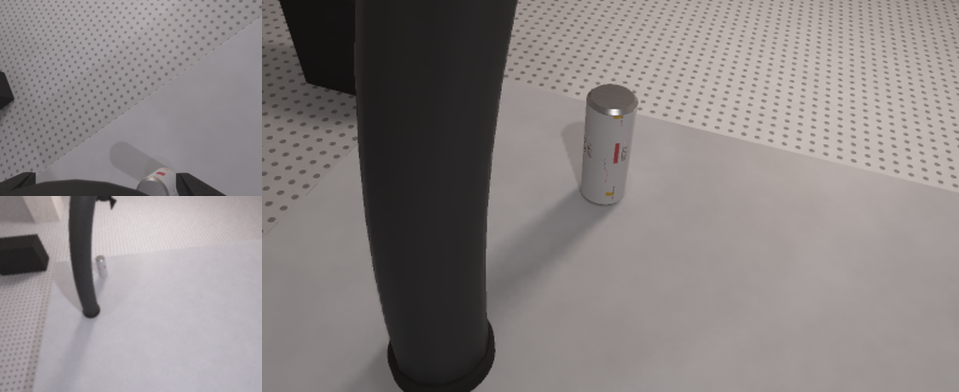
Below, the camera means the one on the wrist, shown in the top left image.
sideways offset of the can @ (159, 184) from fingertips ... 6.0 cm right.
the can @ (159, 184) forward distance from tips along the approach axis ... 22.9 cm.
